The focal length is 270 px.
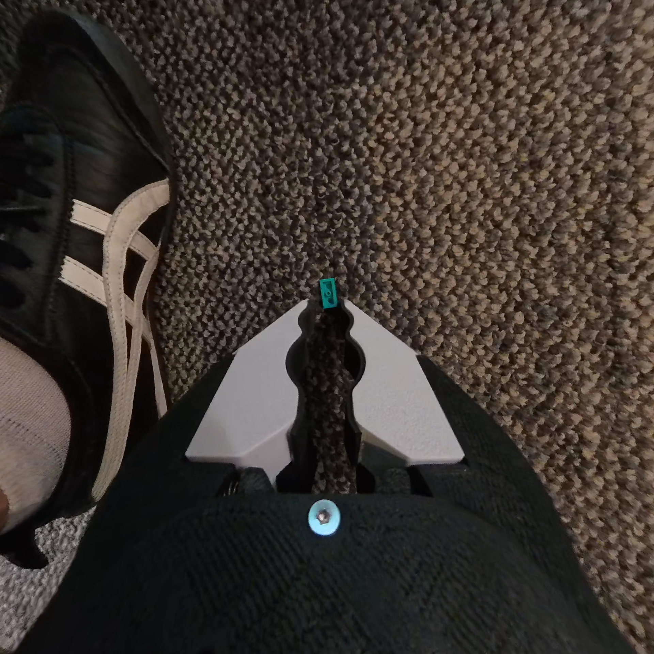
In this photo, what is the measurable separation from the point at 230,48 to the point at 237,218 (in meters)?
0.096

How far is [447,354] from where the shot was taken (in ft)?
0.479

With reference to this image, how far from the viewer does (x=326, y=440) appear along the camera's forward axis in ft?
0.533

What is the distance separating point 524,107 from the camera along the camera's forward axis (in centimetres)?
13.1

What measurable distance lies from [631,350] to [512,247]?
2.84 inches

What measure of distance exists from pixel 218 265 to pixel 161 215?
0.043 metres

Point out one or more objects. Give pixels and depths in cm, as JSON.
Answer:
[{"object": "black shoe", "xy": [71, 212], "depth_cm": 12.8}, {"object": "small teal lego plate", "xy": [327, 293], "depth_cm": 15.4}]

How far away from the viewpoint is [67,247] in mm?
126

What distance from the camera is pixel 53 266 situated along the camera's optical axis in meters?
0.123

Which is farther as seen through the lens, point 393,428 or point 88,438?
point 88,438

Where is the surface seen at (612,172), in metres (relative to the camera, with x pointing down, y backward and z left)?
(-0.071, -0.126, -0.132)

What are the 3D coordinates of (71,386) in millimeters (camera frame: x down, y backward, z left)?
(27, -124, 115)

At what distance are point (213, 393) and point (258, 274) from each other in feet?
0.324

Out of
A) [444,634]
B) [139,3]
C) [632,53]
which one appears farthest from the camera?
[139,3]

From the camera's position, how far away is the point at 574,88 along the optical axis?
0.127 m

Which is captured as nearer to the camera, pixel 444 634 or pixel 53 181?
pixel 444 634

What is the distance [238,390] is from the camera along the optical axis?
0.082 m

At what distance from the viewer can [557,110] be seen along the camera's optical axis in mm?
129
